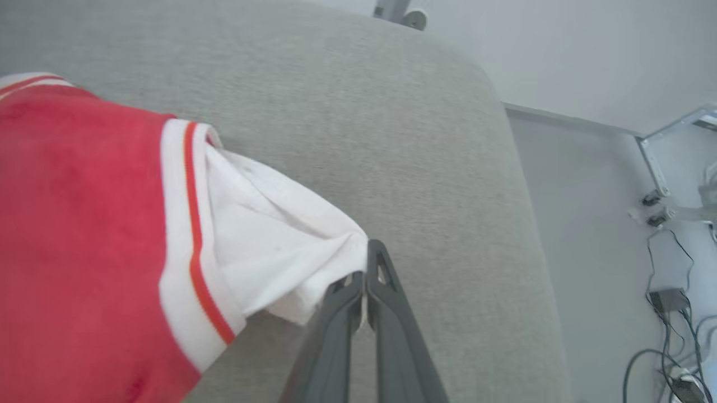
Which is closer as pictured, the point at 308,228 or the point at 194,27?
the point at 308,228

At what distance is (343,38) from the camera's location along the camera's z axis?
0.26 meters

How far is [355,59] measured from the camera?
0.25 meters

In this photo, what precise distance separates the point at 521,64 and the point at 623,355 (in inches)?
28.74

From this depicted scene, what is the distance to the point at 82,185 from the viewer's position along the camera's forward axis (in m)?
0.13

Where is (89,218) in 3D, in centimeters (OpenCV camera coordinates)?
(-12.3, 0.8, 12.3)

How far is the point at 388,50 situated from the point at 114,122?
0.758 feet

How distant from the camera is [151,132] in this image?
13.6 centimetres

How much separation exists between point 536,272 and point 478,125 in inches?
5.59

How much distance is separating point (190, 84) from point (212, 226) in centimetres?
13.2

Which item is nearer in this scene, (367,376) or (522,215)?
(367,376)

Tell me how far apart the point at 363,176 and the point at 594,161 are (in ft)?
3.19

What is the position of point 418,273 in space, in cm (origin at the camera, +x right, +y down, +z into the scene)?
(4.2, 4.9, 18.7)

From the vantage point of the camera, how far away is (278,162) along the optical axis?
0.19 m

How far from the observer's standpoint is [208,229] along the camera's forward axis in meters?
0.12

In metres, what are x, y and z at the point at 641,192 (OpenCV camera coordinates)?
(0.896, -0.024, 0.831)

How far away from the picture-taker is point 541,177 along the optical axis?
0.76 metres

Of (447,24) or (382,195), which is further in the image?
(447,24)

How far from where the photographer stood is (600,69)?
60.0 centimetres

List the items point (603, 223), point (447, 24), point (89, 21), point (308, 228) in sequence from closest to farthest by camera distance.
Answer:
1. point (308, 228)
2. point (89, 21)
3. point (447, 24)
4. point (603, 223)

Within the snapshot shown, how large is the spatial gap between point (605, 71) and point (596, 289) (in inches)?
20.85

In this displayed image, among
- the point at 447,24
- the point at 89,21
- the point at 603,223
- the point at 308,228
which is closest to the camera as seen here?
the point at 308,228

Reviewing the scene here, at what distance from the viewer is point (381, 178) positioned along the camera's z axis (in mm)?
208
